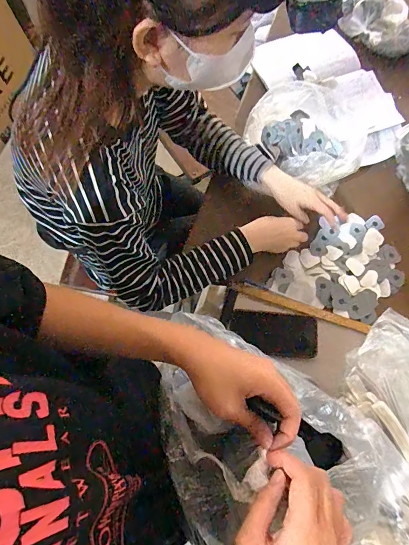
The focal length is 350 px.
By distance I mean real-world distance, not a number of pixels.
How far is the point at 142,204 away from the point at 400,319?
0.453m

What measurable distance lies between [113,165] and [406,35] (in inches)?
34.86

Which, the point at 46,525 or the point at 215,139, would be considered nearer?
the point at 46,525

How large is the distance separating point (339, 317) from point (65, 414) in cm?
54.5

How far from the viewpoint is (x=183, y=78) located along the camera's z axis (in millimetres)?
412

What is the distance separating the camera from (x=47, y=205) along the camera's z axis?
591mm

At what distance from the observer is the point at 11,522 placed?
0.658ft

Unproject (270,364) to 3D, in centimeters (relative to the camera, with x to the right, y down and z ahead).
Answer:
(6.8, 9.6, 36.4)

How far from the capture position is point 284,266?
0.714 m

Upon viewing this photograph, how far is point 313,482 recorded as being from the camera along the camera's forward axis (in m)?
0.303

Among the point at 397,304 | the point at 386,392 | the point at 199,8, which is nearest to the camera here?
the point at 199,8

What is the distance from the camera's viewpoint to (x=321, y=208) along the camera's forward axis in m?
0.728

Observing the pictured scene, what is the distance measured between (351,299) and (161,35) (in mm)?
554

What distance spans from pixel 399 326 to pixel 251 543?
0.408 meters

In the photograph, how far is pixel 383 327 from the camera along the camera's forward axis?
22.17 inches

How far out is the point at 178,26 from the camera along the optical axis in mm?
345

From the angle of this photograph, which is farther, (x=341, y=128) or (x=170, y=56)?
(x=341, y=128)

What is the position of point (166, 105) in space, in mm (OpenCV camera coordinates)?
(-75, -330, 690)

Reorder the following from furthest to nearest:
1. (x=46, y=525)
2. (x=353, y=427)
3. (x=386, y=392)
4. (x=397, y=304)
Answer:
(x=397, y=304) → (x=386, y=392) → (x=353, y=427) → (x=46, y=525)

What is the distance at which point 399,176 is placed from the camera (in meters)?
0.799

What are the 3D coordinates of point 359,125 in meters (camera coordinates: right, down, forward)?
(0.361, -0.342, 0.815)

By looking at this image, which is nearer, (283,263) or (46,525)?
(46,525)

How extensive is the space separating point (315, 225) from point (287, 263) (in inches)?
4.05
